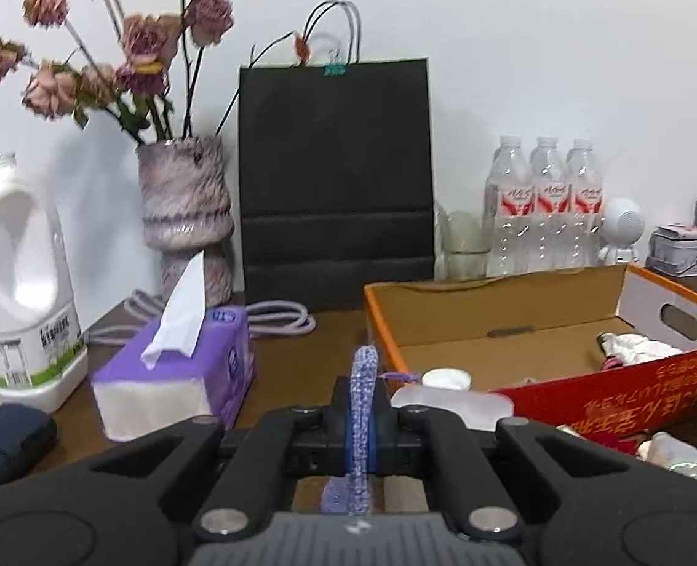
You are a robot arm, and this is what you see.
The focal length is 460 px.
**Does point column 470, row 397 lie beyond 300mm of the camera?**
Nope

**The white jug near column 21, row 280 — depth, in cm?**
Close to 35.6cm.

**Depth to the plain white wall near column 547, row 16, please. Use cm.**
It's roughly 59.1cm from the lens.

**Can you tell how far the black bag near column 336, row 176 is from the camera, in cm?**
The depth is 56.4cm.

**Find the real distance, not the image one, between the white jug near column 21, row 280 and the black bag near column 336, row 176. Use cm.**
It's about 38.4cm.

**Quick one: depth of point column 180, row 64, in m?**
0.609m, roughly.

